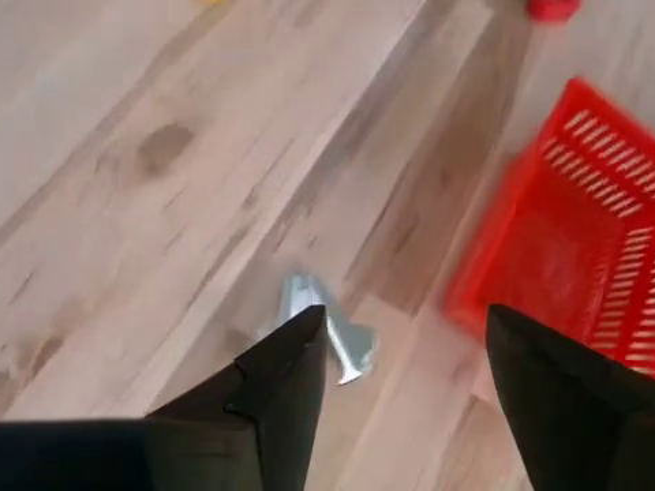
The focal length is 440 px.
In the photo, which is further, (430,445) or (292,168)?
(292,168)

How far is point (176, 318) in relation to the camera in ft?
0.67

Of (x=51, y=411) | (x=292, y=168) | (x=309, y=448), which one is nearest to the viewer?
(x=309, y=448)

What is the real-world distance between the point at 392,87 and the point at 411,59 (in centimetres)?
2.8

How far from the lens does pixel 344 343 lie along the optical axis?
0.22 m

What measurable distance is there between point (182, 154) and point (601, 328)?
9.72 inches

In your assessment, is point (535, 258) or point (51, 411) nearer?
point (51, 411)

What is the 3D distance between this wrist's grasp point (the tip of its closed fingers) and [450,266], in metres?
0.14

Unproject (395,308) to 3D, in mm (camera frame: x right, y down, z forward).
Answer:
(35, 33, 227)

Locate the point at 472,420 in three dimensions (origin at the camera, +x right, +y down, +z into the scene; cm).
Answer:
(7.5, 9.0, 22.0)

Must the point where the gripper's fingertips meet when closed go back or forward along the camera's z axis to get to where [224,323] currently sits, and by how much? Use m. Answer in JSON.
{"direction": "forward", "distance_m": 0.099}

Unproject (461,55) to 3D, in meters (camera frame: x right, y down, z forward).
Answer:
(0.091, -0.129, 0.292)

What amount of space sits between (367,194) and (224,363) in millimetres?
113

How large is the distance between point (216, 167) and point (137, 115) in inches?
1.80

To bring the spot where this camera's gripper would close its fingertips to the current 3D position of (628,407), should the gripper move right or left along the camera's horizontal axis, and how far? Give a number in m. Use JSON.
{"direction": "right", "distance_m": 0.020}

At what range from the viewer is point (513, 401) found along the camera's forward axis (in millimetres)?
87

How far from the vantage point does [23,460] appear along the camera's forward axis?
0.126ft

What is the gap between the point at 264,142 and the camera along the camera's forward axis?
0.24 meters

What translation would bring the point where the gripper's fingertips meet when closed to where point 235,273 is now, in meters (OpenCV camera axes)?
(-0.064, -0.005, 0.107)

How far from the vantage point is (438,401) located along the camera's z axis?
219 mm

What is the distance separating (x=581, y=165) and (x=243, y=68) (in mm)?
207

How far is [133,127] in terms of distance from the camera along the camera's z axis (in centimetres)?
22.5

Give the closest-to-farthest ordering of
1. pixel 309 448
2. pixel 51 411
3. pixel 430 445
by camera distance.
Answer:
pixel 309 448
pixel 51 411
pixel 430 445

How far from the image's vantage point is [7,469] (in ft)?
0.13

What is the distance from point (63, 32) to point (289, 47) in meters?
0.11

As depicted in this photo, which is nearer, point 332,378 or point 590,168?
point 332,378

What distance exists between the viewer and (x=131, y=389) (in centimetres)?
19.1
